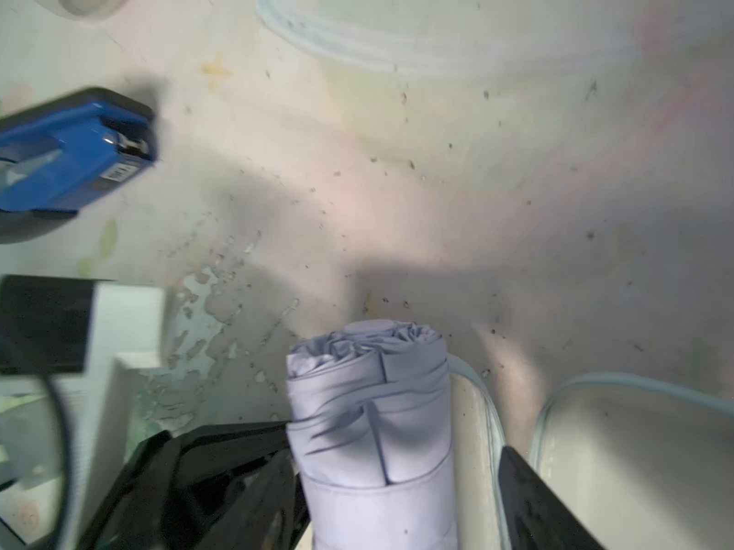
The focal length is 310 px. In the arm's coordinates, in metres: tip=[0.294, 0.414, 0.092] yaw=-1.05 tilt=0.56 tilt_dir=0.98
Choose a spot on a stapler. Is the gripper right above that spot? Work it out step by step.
Stapler: at (58, 153)
Spot straight below the gripper: (396, 450)
Offset right in the picture ≈ -0.235 m
Offset up in the picture ≈ 0.133 m
Picture right, in the arm's axes = (cos(yaw), sin(yaw)) = (cos(-1.05), sin(-1.05)) = (0.498, -0.867)
Picture up, in the arm's axes = (-sin(yaw), cos(yaw)) = (0.867, 0.498)
Move = offset right · picture right + offset up · picture up = -0.235 · (0.498, -0.867) + 0.133 · (0.867, 0.498) = (-0.002, 0.270) m
New position = tip + move = (0.294, 0.414) + (-0.002, 0.270) = (0.292, 0.684) m
Length of the move = √((-0.002)² + 0.270²) = 0.270 m
Lined up (within 0.02 m)? 0.270 ≥ 0.02, so no
